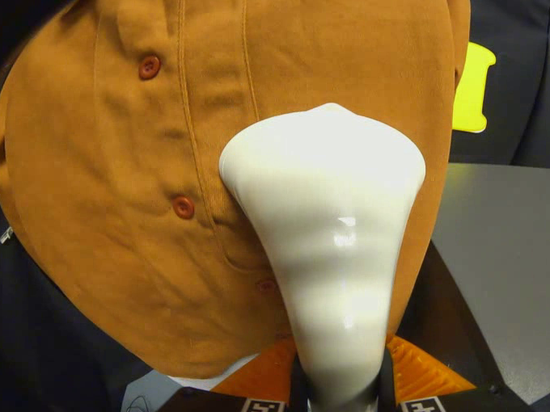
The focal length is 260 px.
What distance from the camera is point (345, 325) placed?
0.297ft

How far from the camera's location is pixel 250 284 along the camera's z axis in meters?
0.17

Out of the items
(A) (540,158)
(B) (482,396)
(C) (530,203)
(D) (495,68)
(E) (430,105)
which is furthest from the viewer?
(A) (540,158)

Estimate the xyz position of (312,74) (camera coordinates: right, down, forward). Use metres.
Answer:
(0.014, -0.077, 0.119)

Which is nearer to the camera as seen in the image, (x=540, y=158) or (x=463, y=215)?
(x=463, y=215)

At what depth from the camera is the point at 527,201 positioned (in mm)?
195

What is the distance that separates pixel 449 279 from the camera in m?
0.15

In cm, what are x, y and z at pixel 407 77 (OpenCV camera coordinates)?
(6.4, -8.2, 11.3)

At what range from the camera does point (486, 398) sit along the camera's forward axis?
39 mm

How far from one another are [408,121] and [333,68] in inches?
2.05

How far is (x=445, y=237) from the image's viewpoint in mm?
177

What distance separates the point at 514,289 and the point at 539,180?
0.811 ft

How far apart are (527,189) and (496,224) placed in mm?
121

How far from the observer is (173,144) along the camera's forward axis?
13.8 cm

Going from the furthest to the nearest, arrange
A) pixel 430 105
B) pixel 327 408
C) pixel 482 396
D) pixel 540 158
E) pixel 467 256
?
pixel 540 158 > pixel 467 256 > pixel 430 105 > pixel 327 408 > pixel 482 396

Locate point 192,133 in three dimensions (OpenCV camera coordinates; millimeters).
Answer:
(-46, -44, 134)

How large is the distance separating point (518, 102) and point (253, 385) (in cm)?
99.2

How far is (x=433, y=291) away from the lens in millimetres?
170

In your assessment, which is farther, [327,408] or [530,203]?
[530,203]

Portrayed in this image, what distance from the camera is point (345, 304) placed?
0.09 m

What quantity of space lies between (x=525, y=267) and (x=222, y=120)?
243 millimetres

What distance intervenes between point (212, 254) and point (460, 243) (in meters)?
0.18

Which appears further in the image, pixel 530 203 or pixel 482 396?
pixel 530 203
